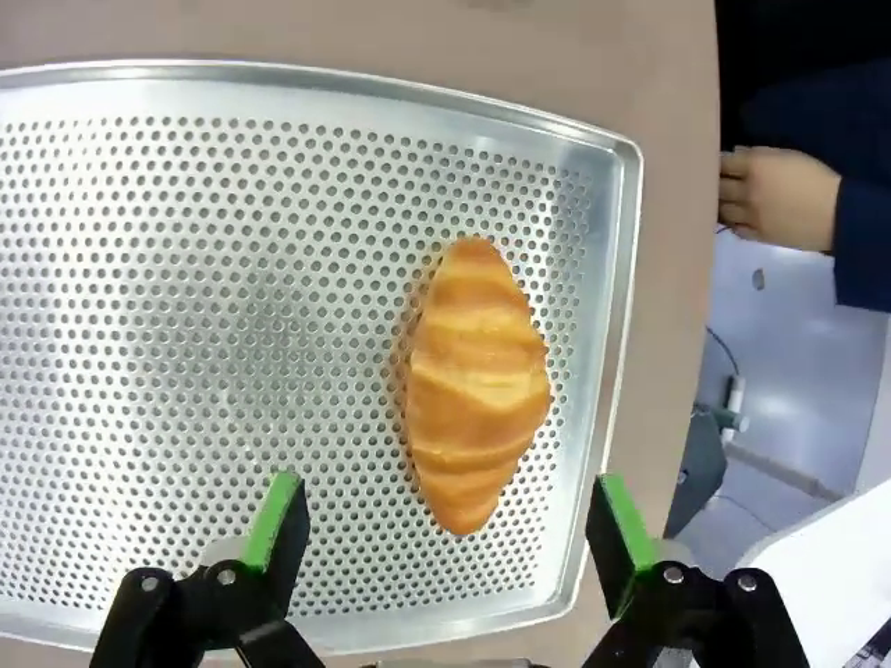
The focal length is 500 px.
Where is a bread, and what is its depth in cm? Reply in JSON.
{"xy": [478, 390], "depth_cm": 20.8}
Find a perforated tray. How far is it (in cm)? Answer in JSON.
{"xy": [227, 230], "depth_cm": 20.8}
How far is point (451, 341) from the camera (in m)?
0.21
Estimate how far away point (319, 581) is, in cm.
25.0
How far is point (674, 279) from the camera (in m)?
0.30
